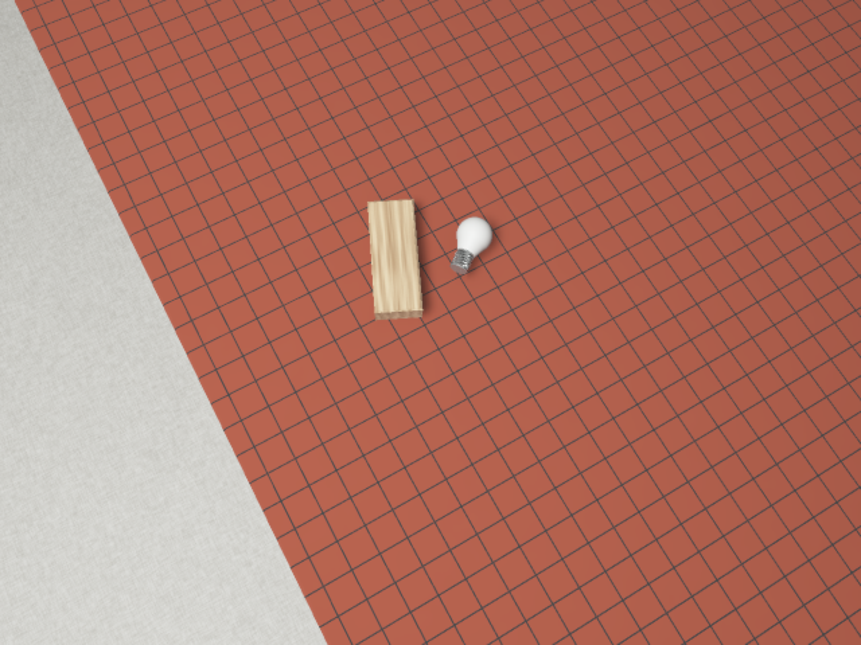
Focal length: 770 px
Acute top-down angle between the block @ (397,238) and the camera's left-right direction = 85°
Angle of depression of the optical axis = 71°
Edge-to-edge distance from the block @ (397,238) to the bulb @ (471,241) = 0.019 meters
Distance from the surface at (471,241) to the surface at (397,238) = 0.046 meters
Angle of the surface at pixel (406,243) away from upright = 90°
